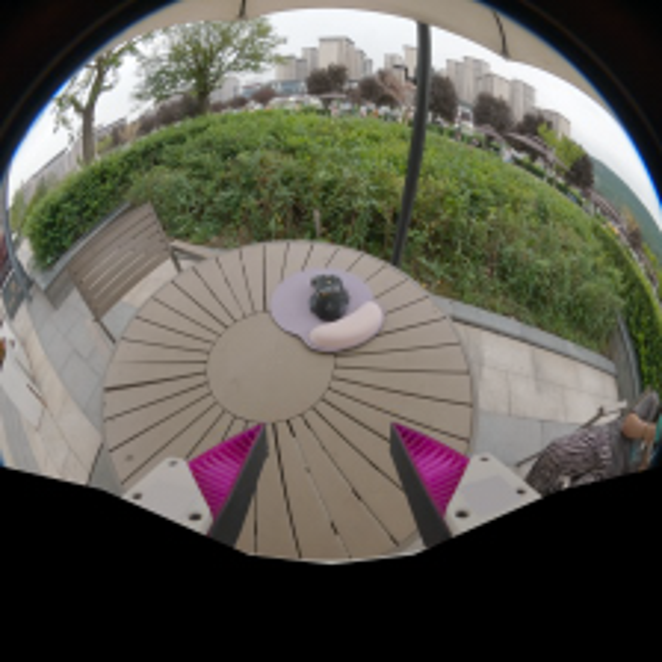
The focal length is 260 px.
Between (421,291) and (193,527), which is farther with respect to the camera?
(421,291)

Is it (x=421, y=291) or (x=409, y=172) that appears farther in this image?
(x=409, y=172)

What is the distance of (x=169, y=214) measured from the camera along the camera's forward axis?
1939 millimetres

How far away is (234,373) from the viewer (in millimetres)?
450

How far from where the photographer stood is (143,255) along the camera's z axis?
33.74 inches

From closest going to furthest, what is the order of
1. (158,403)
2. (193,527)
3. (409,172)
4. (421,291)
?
1. (193,527)
2. (158,403)
3. (421,291)
4. (409,172)

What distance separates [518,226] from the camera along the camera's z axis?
146.3cm

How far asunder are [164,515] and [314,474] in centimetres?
33.4

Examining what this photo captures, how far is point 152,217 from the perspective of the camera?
0.838m

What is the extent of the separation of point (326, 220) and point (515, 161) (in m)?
2.092

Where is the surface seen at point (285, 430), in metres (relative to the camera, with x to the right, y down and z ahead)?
(-0.074, 0.161, 0.392)

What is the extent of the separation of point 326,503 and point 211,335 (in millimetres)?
392

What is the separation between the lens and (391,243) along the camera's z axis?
1713 mm

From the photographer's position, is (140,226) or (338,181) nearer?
(140,226)

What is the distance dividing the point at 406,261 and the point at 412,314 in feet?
4.204

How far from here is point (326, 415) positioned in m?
0.412

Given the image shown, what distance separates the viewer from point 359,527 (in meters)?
0.293

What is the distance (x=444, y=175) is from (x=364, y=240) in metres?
0.788

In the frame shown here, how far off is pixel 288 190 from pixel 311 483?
6.274ft

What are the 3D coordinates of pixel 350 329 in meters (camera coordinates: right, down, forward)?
(0.037, -0.001, 0.502)

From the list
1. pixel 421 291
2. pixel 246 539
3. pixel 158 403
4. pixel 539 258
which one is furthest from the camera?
pixel 539 258

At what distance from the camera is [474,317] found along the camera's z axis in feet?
5.383

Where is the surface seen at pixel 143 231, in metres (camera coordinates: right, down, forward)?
(-0.806, -0.421, 0.824)
